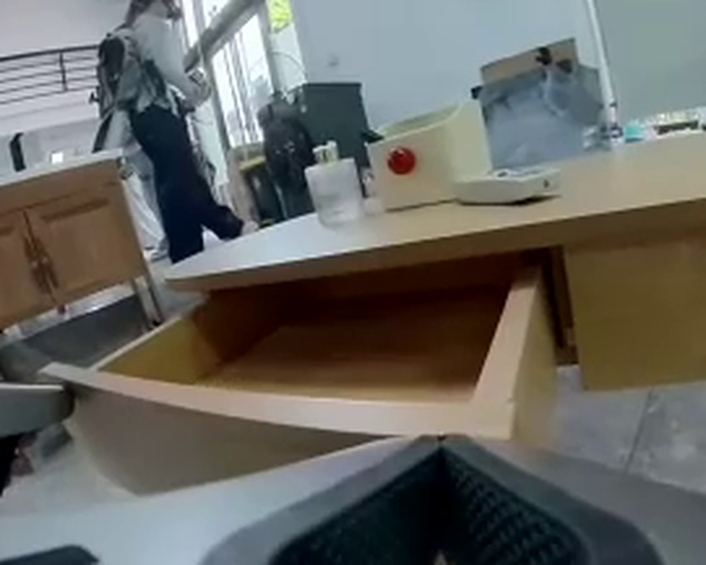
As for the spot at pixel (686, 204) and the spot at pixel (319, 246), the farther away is the spot at pixel (319, 246).
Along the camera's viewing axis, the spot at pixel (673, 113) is 1.544 m out.
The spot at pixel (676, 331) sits 0.200 m from the camera.
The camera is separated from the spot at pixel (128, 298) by 1.573 m.
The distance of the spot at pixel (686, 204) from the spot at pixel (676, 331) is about 0.089 m.
